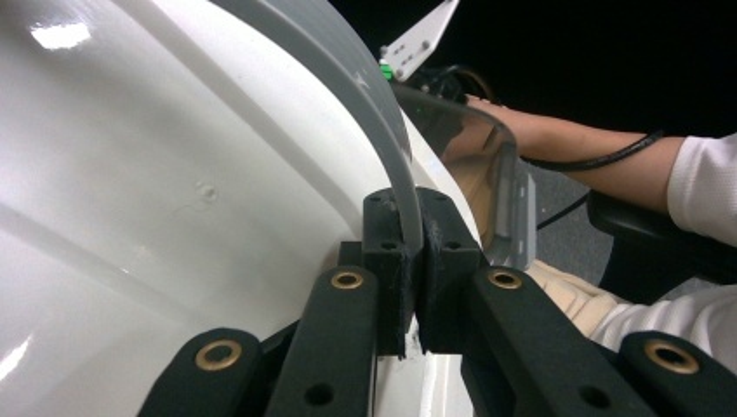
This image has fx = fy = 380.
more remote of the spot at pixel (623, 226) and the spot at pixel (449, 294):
spot at pixel (623, 226)
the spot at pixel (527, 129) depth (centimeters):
42.3
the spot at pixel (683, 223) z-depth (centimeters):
41.7
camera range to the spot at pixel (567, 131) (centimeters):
42.3
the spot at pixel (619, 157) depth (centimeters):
41.8
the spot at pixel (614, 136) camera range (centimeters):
42.3
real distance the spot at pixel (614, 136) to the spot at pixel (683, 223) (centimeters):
12.3
